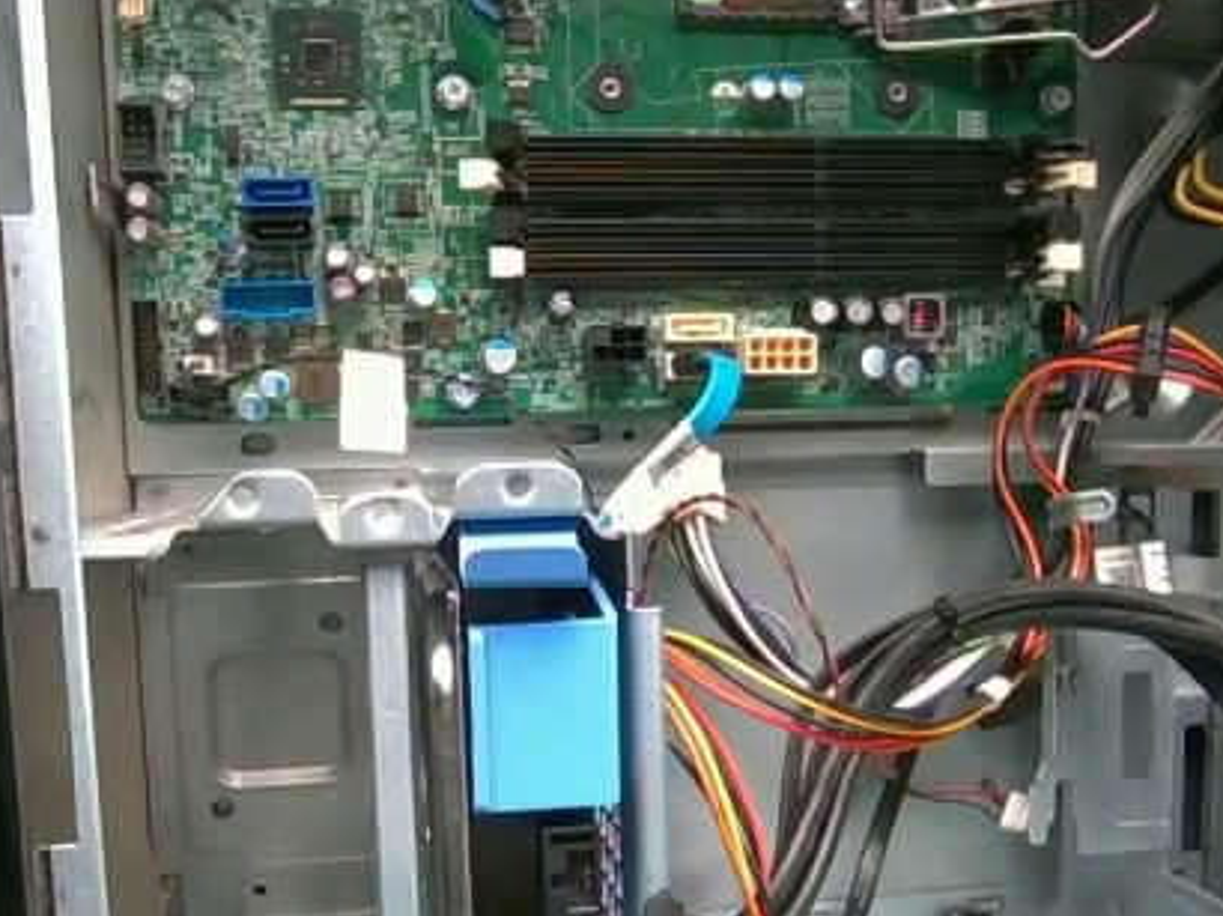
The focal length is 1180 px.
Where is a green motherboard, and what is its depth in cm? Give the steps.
Location: (353, 25)
Edge pixels: (117, 135), (1066, 135)
Apparent size = 1066 − 117 = 949 px
Physical size ≈ 24.8 cm
Depth = focal length × physical size ÷ apparent size = 1180 × 24.8 ÷ 949 = 30.8 cm
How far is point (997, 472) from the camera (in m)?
0.313
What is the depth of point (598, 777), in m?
0.169
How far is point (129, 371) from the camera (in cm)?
29.5
